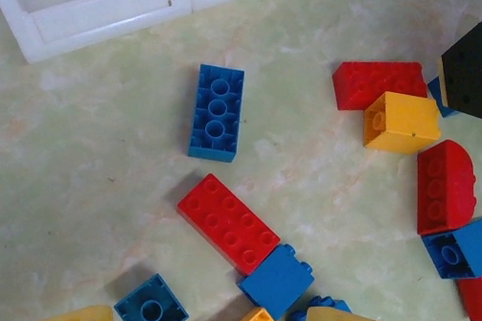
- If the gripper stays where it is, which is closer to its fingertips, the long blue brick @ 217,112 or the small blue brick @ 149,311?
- The small blue brick.
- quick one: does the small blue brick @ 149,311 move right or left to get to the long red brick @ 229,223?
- Right.
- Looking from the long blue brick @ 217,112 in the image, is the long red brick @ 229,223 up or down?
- Down.
